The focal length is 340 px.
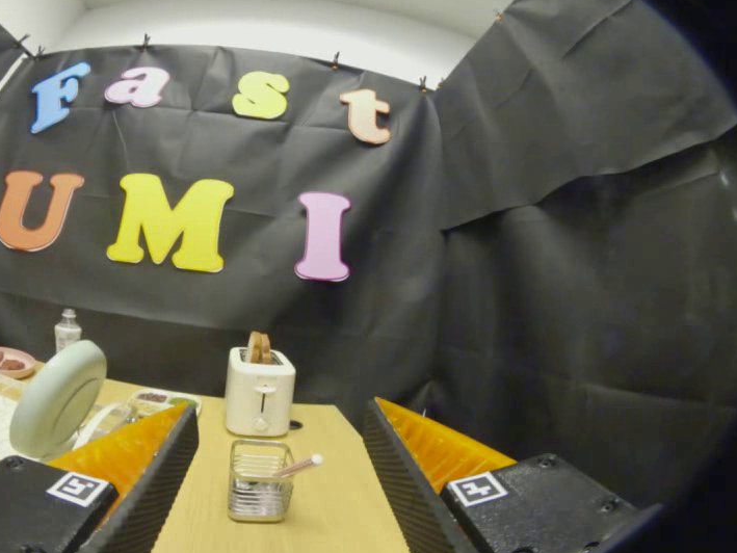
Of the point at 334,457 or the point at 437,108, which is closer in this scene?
the point at 334,457

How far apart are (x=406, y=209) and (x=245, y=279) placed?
58.7 cm

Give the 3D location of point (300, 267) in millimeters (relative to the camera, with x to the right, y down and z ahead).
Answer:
(-190, -29, 937)

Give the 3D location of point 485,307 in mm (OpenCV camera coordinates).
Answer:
(333, 95, 894)

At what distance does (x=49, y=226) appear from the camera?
0.618 m

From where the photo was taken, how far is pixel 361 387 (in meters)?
0.977

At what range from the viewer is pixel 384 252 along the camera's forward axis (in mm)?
1062

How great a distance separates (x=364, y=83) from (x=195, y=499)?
1467mm

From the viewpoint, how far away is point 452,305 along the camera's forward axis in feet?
3.417

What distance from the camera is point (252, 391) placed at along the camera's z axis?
0.519m

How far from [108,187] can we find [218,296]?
19.84 inches

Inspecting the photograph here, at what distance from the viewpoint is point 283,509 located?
0.901 ft

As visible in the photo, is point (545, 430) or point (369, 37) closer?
point (545, 430)

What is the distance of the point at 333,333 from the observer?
0.960 m

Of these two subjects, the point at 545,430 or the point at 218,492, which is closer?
the point at 218,492

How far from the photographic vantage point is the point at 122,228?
72.6cm

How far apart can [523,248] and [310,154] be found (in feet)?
2.321
